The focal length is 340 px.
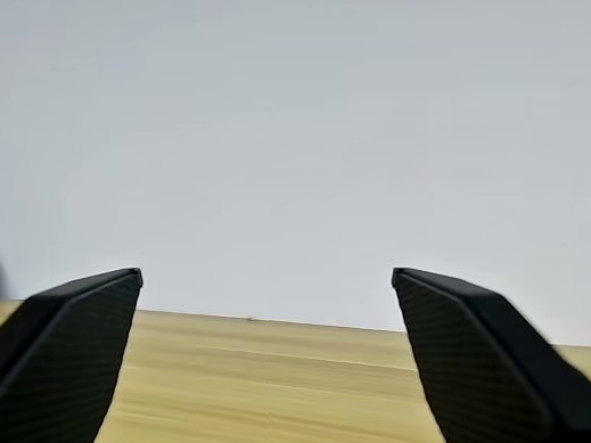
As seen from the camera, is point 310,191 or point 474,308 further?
point 310,191

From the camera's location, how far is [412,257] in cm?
69.0

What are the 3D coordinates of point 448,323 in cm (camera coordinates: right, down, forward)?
(3.2, 2.2, 7.5)

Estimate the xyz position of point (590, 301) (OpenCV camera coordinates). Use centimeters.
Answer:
(50.5, 13.8, 62.2)

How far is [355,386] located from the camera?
0.439 metres

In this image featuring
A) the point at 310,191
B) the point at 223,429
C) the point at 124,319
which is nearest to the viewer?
the point at 124,319

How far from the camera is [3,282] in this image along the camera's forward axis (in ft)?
2.915

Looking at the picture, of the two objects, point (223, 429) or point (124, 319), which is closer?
point (124, 319)

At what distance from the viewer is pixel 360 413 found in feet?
1.209

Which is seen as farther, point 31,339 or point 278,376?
point 278,376

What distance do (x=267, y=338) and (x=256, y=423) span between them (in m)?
0.292

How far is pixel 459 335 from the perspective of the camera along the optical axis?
0.071 m

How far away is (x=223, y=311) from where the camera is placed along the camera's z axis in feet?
2.515

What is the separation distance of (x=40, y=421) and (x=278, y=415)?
347 mm

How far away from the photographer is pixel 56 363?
5.9cm

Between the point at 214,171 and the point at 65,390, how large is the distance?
2.428 ft

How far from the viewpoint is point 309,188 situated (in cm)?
73.2

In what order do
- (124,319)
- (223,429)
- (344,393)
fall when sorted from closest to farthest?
(124,319) → (223,429) → (344,393)

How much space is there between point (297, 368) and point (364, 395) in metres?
0.110

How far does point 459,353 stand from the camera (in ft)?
0.234

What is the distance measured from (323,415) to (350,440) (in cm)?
4.7

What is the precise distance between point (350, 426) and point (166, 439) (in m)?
0.180

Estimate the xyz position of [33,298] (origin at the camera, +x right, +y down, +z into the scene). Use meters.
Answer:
(-0.052, 0.015, 0.064)
